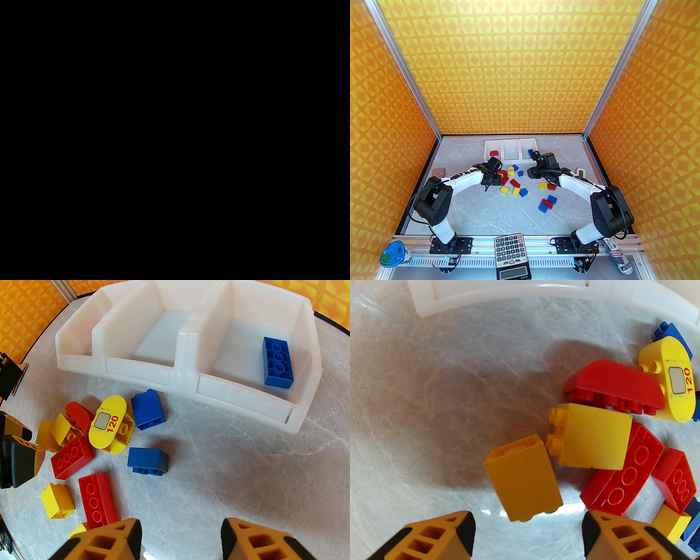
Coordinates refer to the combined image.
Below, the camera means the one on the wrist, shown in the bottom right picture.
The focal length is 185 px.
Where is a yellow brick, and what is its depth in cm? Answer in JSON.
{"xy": [523, 476], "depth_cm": 9.0}
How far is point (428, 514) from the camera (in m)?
0.125
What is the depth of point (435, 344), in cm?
11.2
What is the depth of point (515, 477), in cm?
9.0
